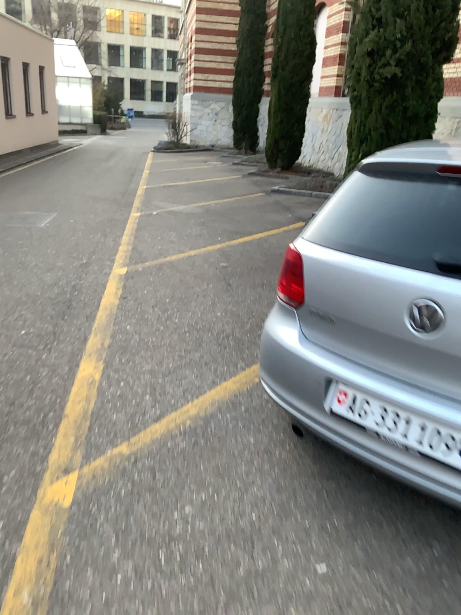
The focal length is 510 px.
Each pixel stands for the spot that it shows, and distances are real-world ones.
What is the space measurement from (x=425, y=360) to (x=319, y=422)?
23.5 inches

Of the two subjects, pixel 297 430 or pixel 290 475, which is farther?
pixel 297 430

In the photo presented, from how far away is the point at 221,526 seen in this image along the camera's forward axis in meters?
1.95

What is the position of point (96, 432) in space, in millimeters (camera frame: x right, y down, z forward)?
(-655, 645, 2506)

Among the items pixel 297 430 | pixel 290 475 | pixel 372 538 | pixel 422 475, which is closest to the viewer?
pixel 422 475

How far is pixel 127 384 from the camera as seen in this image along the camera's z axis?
296 cm

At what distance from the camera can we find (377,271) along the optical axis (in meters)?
1.79

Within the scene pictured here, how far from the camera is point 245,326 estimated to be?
12.4 ft

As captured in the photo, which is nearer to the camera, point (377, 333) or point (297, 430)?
point (377, 333)

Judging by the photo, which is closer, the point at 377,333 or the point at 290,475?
the point at 377,333

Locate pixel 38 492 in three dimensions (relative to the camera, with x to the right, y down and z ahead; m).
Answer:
(-0.78, 0.78, 2.09)

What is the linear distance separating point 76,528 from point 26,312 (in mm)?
2320

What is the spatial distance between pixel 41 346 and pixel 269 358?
1858 millimetres

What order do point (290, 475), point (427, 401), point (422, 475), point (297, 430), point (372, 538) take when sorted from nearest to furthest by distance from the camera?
1. point (427, 401)
2. point (422, 475)
3. point (372, 538)
4. point (290, 475)
5. point (297, 430)

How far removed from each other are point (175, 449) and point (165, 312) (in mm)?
1737

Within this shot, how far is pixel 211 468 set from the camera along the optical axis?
90.4 inches

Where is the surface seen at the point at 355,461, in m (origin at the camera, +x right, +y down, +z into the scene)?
(0.59, 0.75, 2.38)

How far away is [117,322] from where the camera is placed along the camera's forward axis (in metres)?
3.81

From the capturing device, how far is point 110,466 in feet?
7.45

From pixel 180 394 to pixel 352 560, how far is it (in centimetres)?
134

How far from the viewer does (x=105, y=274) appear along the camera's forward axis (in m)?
4.82

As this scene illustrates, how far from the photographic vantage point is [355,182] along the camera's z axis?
212cm

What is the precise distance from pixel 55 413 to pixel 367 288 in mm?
1743
